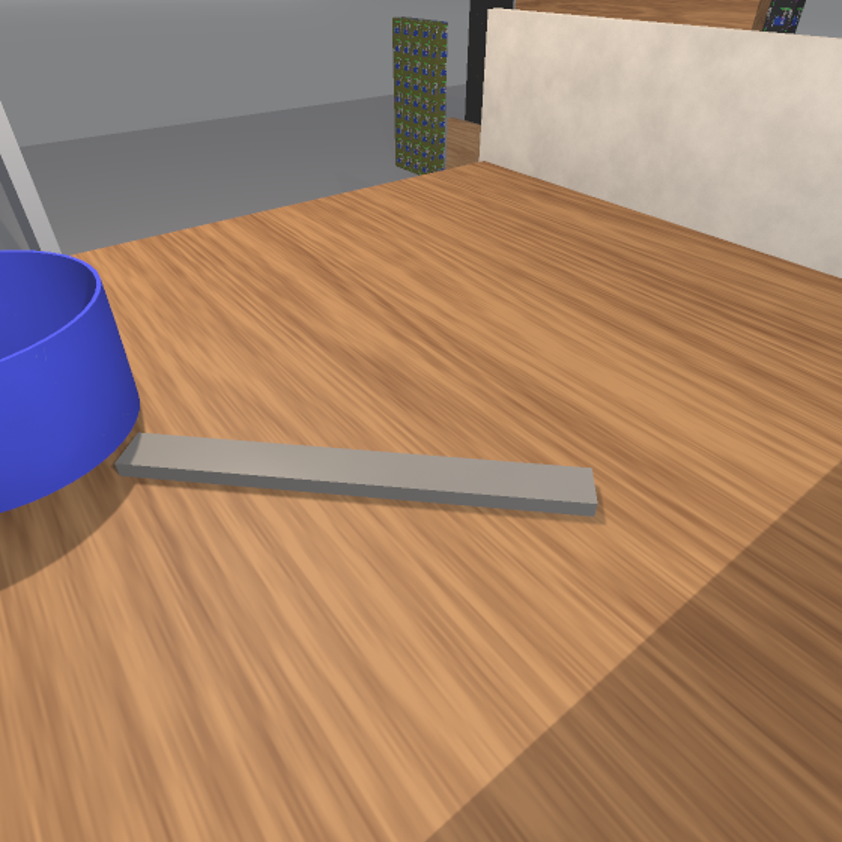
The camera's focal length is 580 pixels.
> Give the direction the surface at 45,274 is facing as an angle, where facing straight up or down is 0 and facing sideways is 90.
89°
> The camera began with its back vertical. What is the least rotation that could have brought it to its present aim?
39°
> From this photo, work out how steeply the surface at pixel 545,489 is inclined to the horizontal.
0°
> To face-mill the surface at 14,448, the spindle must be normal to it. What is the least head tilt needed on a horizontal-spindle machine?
2°
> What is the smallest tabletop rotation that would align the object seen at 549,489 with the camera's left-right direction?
7°
